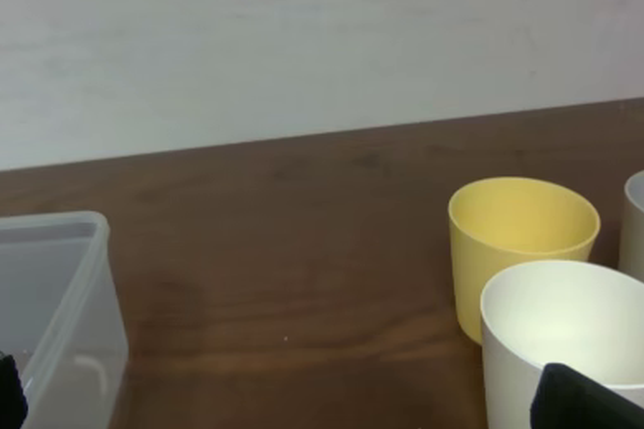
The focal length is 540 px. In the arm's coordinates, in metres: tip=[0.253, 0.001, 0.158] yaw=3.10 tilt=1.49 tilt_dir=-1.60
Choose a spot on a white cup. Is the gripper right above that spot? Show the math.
White cup: pixel (573, 315)
Going straight down, the gripper lands: below the image
Gap right in the image ≈ 0.124 m
Gap up in the image ≈ 0.125 m
Image right, in the arm's axes = (cos(yaw), sin(yaw)) = (cos(3.10), sin(3.10)) = (-0.999, 0.042)
Image up, in the arm's axes = (-sin(yaw), cos(yaw)) = (-0.042, -0.999)
Move = gap right × image right + gap up × image up = 0.124 × (-0.999, 0.042) + 0.125 × (-0.042, -0.999) = (-0.129, -0.120) m
Target = tip + move = (0.253, 0.001) + (-0.129, -0.120) = (0.124, -0.119) m
Length of the move = √((-0.129)² + (-0.120)²) = 0.176 m
Lined up (within 0.02 m)? 0.176 ≥ 0.02, so no
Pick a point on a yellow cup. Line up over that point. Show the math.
Yellow cup: pixel (522, 218)
Going straight down, the gripper lands: below the image
Gap right in the image ≈ 0.131 m
Gap up in the image ≈ 0.204 m
Image right, in the arm's axes = (cos(yaw), sin(yaw)) = (cos(3.10), sin(3.10)) = (-0.999, 0.042)
Image up, in the arm's axes = (-sin(yaw), cos(yaw)) = (-0.042, -0.999)
Move = gap right × image right + gap up × image up = 0.131 × (-0.999, 0.042) + 0.204 × (-0.042, -0.999) = (-0.139, -0.198) m
Target = tip + move = (0.253, 0.001) + (-0.139, -0.198) = (0.114, -0.197) m
Length of the move = √((-0.139)² + (-0.198)²) = 0.242 m
Already lined up (within 0.02 m)? 0.242 ≥ 0.02, so no
